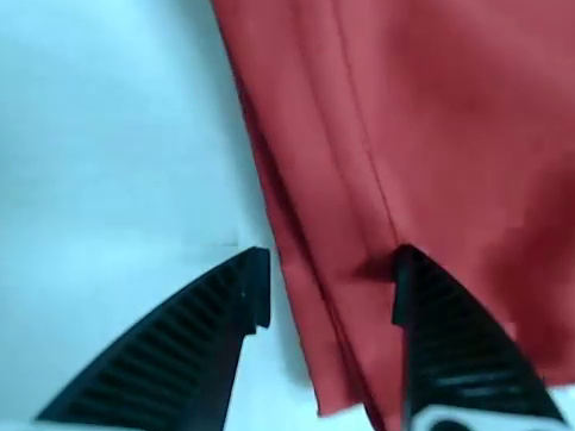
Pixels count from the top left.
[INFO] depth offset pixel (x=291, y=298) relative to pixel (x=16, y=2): 3cm
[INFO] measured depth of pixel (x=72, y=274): 14cm
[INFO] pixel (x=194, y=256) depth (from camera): 13cm
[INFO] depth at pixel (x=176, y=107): 12cm
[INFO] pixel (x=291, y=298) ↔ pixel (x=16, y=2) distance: 9cm
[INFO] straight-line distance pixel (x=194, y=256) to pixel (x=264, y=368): 4cm
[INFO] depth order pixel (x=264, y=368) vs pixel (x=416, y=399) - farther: pixel (x=264, y=368)
